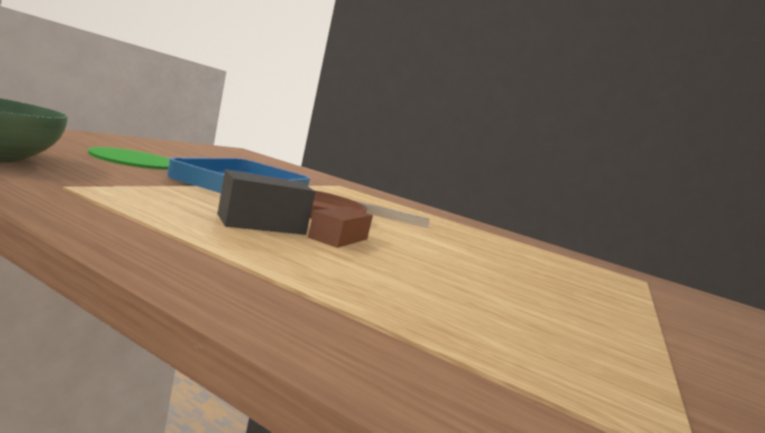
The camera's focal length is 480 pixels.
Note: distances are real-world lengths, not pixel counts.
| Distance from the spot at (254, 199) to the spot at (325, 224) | 58 mm |
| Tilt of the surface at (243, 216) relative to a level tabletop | 90° |
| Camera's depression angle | 10° |
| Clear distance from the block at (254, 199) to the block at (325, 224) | 4 mm |
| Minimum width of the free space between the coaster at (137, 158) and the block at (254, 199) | 185 mm |
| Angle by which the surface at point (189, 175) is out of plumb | 0° |
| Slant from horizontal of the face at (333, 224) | 90° |
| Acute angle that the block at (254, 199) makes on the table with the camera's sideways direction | 28° |
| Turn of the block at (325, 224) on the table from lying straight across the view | 66° |
